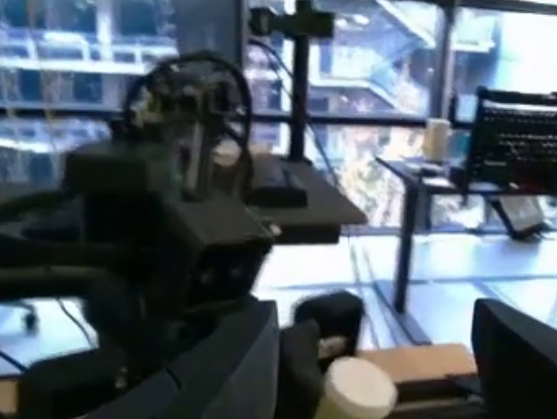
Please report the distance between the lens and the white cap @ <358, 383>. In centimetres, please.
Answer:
22.3 cm
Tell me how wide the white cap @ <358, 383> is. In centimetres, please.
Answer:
3.0 cm
